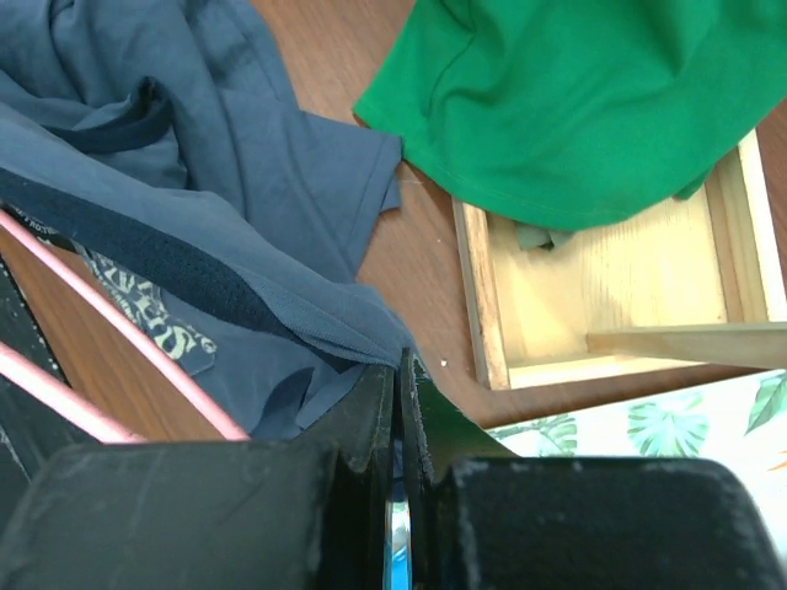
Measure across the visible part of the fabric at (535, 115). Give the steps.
Physical span ~ 30.4 cm
Edges: (358, 115), (763, 115)
Span in the image = 763 - 358 = 405 px
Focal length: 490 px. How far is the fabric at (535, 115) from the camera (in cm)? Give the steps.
Distance = focal length * physical span / span in the image = 490 * 30.4 / 405 = 36.8 cm
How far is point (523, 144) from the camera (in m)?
0.35
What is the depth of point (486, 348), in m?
0.36
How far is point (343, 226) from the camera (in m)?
0.40
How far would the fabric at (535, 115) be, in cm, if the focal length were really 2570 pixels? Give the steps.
Distance = focal length * physical span / span in the image = 2570 * 30.4 / 405 = 192.9 cm
